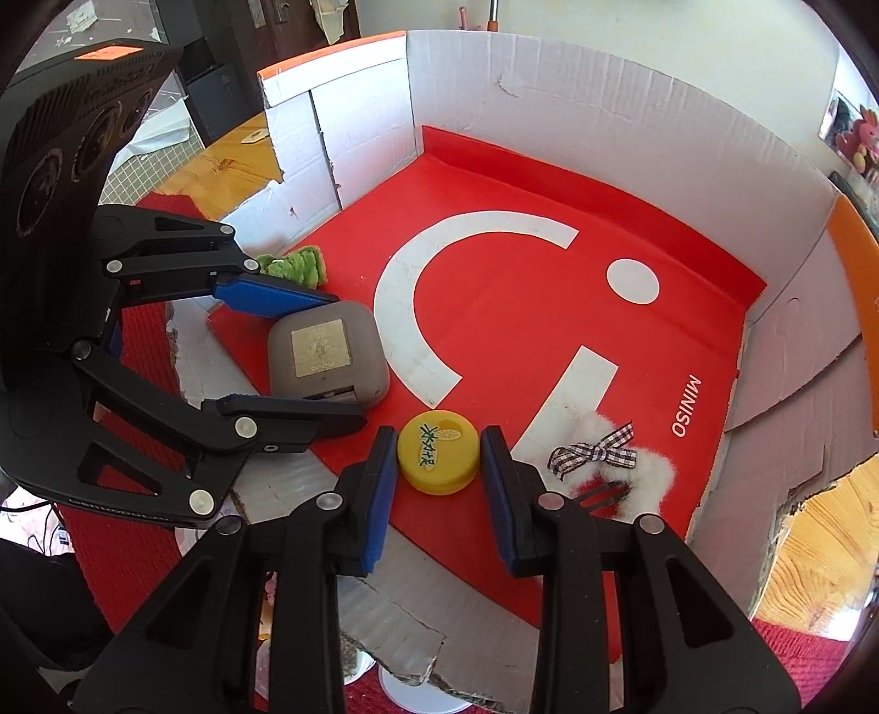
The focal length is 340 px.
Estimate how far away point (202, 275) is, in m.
0.104
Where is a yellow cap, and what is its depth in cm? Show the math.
Position in the image: (438, 451)
Edges: (438, 410), (438, 496)
Size in the image = 496 − 410 = 86 px
Real size ≈ 2.8 cm
Distance = focal length × real size / size in the image = 340 × 2.8 / 86 = 11.1 cm
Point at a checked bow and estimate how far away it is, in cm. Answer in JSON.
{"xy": [596, 453], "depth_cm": 9.6}
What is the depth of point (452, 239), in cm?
16.9
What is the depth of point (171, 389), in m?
0.141
